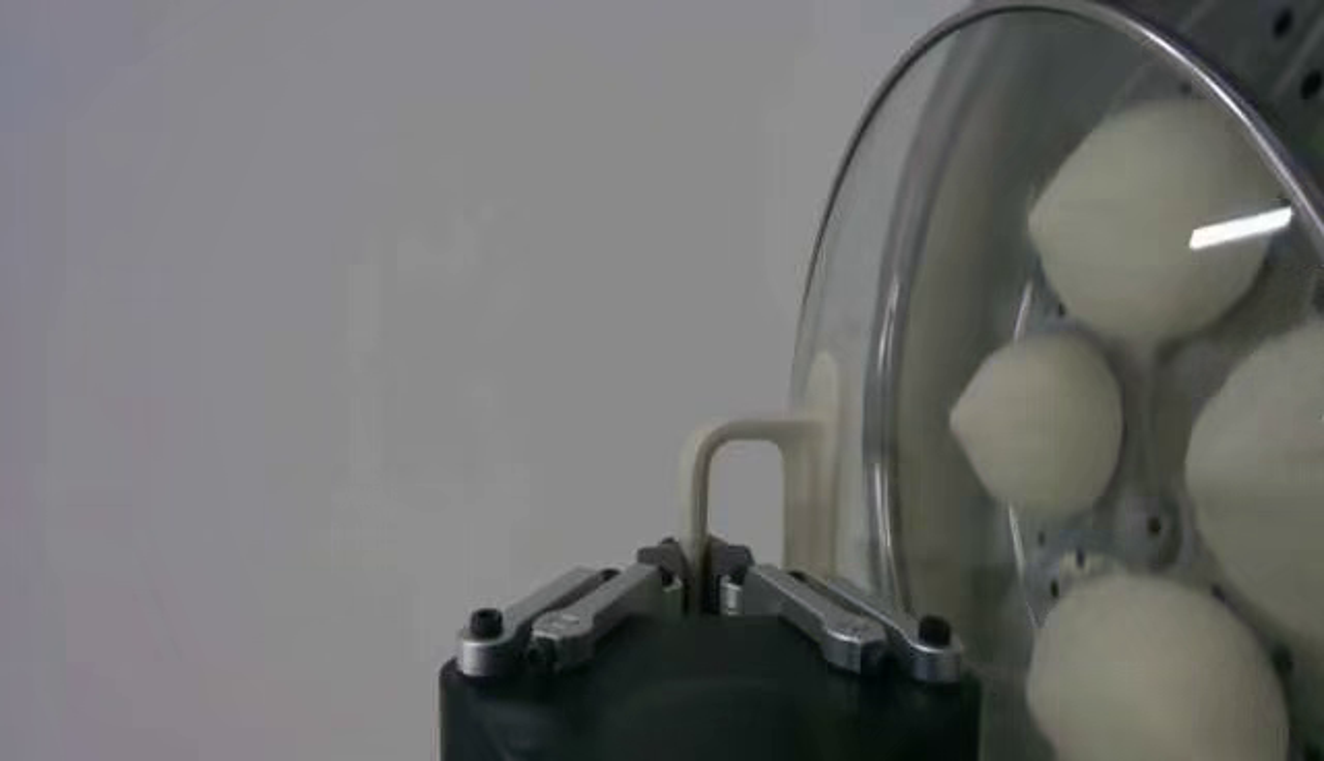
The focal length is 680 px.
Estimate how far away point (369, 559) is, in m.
0.534
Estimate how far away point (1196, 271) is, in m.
0.198
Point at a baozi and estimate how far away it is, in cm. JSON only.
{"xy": [1041, 418], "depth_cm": 24.5}
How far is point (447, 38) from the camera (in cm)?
51.9
